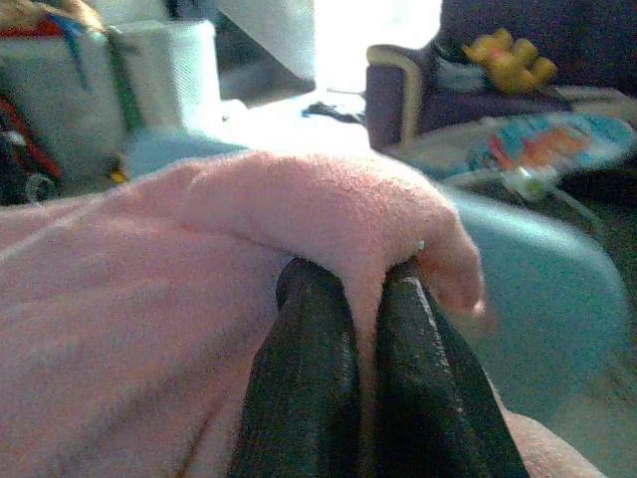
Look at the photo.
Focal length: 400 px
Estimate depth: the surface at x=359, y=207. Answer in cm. Approx. 7.4 cm
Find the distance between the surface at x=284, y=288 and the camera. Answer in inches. Approx. 3.1 in
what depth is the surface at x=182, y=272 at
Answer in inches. Approx. 4.0 in
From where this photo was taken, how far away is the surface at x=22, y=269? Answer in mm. Approx. 115 mm
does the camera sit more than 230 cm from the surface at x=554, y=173 No
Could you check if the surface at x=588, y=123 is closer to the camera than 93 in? Yes
